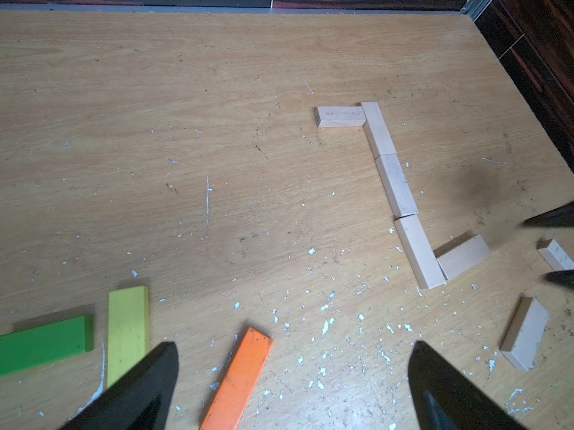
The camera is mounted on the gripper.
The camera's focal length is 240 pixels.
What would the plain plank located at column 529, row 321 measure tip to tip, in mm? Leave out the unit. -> 93
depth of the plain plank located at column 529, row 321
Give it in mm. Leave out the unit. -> 316
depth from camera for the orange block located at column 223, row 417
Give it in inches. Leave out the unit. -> 8.4
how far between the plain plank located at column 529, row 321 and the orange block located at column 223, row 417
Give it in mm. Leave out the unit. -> 390
